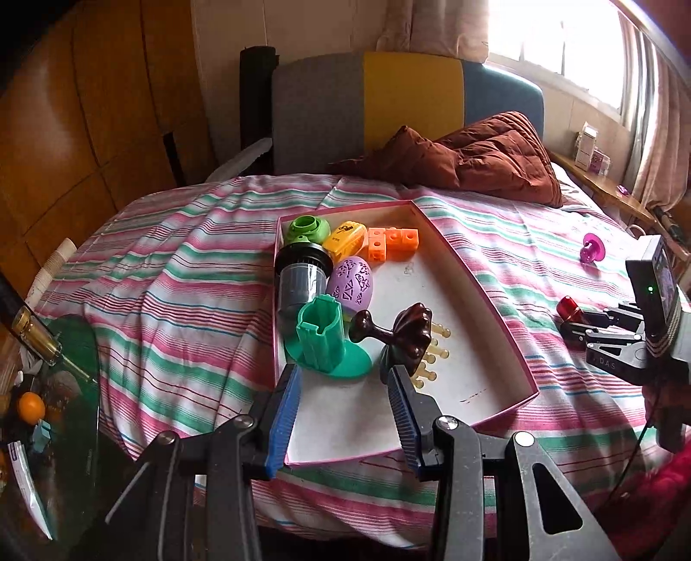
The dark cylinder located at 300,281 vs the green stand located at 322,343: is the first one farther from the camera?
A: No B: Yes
B
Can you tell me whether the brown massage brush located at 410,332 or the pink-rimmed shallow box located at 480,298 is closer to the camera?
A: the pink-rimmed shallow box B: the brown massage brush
B
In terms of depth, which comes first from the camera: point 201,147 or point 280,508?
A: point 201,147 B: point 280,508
B
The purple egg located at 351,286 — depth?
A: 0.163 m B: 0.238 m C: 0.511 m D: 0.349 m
B
